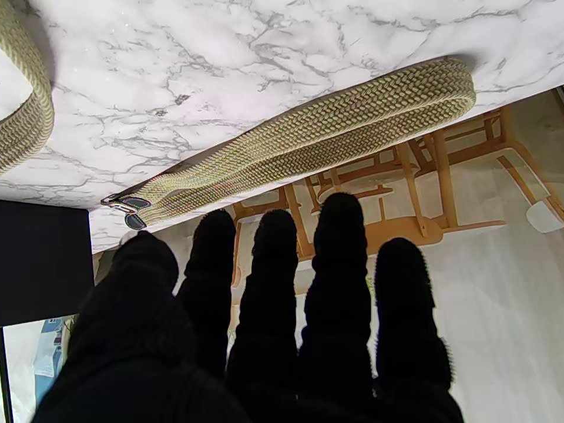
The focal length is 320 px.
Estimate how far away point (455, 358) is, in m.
0.501
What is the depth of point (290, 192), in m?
0.668
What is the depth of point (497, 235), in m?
0.517
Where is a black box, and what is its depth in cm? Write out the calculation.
Position in the image: (7, 254)
Opposite edges: (3, 200), (10, 324)
Apparent span = √((10 - 3)² + (324 - 200)²) = 124 px
True span ≈ 14.3 cm
Depth = focal length × true span / apparent span = 320 × 14.3 / 124 = 36.9 cm
